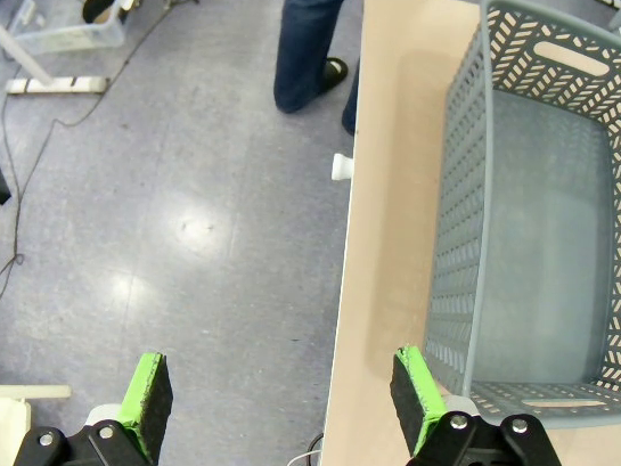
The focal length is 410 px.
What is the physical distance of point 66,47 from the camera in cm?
129.5

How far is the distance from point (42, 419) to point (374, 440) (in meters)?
1.281

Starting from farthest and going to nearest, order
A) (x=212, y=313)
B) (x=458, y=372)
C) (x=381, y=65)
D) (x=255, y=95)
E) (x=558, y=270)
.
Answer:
(x=255, y=95) → (x=212, y=313) → (x=381, y=65) → (x=558, y=270) → (x=458, y=372)

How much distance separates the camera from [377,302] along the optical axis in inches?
13.59

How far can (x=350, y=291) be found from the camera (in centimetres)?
34.6

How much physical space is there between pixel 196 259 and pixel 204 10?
899 mm

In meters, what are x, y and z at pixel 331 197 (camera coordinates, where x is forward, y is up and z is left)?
(1.187, 0.102, -0.059)

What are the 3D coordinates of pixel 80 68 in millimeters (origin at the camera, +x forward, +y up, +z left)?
(1291, 617, 855)

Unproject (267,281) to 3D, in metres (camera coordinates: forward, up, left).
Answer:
(1.146, -0.137, 0.121)

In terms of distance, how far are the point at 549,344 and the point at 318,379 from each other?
844 millimetres

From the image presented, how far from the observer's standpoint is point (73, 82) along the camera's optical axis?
124.8cm

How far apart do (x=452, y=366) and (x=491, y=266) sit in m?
0.137

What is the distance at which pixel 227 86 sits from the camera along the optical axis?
1258 millimetres

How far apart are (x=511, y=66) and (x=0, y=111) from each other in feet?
5.715

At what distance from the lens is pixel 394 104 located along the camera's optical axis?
0.376 meters

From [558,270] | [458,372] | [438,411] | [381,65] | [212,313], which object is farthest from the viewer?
[212,313]

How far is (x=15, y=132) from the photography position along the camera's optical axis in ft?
4.104

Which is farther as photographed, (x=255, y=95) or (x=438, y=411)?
(x=255, y=95)

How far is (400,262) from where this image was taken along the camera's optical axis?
1.151 feet

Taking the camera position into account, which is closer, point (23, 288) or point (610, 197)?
point (610, 197)

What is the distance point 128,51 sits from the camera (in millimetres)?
1294

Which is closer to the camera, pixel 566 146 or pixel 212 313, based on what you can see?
pixel 566 146

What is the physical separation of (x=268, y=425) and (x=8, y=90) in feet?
5.156
